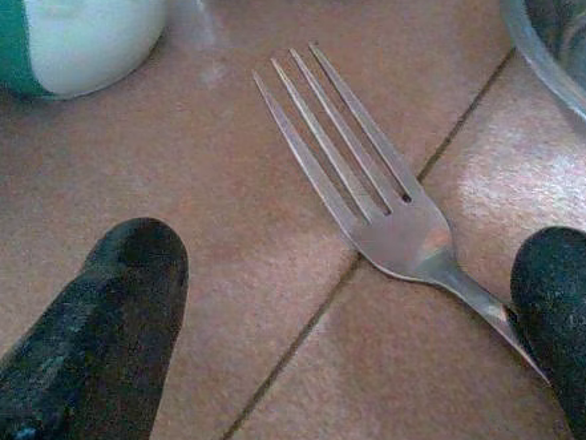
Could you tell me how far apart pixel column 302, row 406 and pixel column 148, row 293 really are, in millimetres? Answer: 42 mm
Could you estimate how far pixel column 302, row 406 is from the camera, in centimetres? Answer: 10.5 cm
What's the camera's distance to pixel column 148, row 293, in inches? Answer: 3.2 in
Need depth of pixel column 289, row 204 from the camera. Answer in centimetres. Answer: 13.7 cm
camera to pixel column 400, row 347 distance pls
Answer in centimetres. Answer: 10.8 cm
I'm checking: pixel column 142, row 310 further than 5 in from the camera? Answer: No
